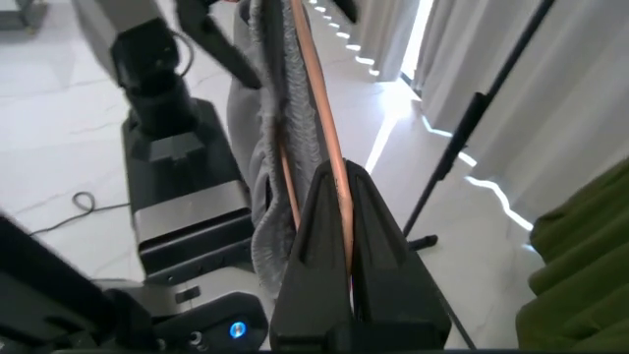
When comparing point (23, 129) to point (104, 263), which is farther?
point (23, 129)

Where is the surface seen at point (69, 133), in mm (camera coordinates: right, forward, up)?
(-1162, 1485, 203)

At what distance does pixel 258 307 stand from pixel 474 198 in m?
1.446

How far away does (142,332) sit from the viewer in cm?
29.1

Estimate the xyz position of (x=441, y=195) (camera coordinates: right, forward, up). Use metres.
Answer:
(0.621, 1.530, -0.092)

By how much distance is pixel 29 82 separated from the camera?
68.65 inches

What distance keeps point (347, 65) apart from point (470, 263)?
5.100 feet

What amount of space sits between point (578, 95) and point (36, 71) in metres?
2.685

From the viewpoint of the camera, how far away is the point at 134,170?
0.452 metres

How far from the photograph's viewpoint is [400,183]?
5.093 feet

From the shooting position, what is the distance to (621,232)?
566 millimetres

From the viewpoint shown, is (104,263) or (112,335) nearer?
(112,335)

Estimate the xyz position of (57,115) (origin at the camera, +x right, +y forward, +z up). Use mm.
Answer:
(-1285, 1565, 303)

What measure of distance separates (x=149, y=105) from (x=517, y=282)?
1427 mm

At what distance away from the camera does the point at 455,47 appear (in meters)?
1.616

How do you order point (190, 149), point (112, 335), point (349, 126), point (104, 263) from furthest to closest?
point (349, 126), point (104, 263), point (190, 149), point (112, 335)

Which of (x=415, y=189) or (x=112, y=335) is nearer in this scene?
(x=112, y=335)

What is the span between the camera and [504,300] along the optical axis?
3.946ft

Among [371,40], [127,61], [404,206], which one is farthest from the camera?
[371,40]

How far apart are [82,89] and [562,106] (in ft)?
7.512

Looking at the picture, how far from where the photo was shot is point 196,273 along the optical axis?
384 mm

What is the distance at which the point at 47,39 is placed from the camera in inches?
80.78

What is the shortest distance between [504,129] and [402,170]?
0.488 meters
